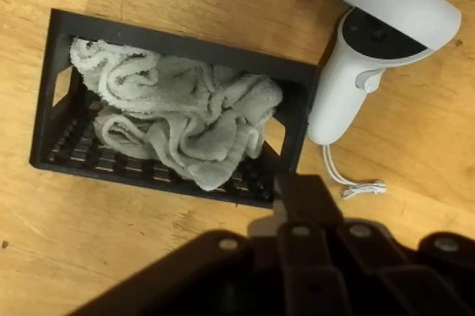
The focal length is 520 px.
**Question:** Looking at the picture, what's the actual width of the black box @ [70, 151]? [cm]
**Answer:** It's about 7.9 centimetres across.

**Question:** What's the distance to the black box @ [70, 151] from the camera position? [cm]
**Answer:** About 28.2 centimetres.

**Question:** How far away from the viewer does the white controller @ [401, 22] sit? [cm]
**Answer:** I'd estimate 30.3 centimetres.

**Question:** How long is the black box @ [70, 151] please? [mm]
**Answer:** Estimated 132 millimetres.

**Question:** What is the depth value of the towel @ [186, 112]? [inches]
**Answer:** The towel @ [186, 112] sits about 11.8 inches away.

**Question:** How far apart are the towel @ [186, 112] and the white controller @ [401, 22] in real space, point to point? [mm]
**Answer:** My estimate is 135 millimetres.

